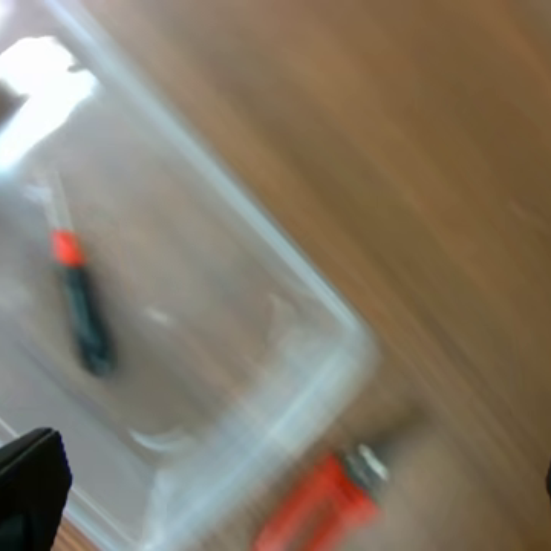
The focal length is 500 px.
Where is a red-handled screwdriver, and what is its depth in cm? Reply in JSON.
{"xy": [91, 335], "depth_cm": 34.9}
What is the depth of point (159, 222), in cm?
35.8
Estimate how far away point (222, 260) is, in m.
0.366
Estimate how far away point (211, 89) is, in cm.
36.5
